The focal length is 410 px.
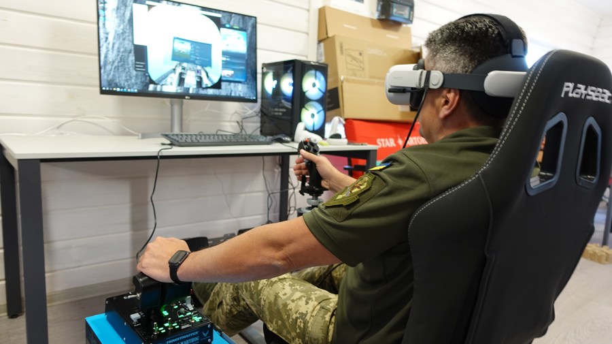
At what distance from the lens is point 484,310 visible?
2.07 ft

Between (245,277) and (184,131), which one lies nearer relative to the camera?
(245,277)

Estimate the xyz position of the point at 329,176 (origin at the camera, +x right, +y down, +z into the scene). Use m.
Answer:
(0.08, 0.02, 1.47)

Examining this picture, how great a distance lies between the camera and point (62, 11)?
1.80 meters

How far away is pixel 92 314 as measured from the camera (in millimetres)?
1841

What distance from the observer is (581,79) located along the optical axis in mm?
591

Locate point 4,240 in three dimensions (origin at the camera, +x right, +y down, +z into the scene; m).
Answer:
(-1.27, 0.29, 1.71)

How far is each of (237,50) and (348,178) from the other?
0.96 m

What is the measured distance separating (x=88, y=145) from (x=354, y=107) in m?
1.60

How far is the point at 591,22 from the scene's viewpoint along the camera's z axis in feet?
17.4

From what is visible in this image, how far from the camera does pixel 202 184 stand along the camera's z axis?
7.62 feet

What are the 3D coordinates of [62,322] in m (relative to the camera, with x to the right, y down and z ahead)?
(-1.06, 0.65, 1.77)

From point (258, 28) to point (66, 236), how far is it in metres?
1.49

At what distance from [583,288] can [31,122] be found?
305 cm

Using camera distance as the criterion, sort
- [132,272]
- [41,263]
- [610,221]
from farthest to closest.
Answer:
[610,221], [132,272], [41,263]

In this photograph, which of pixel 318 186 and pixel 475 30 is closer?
pixel 475 30

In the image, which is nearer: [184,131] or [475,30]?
[475,30]

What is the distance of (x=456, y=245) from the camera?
0.61 meters

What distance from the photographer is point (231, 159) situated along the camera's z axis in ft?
7.88

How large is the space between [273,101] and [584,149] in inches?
65.4

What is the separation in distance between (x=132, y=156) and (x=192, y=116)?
0.89 metres

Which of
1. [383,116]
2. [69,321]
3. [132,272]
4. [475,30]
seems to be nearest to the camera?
[475,30]

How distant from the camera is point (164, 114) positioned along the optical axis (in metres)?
2.13
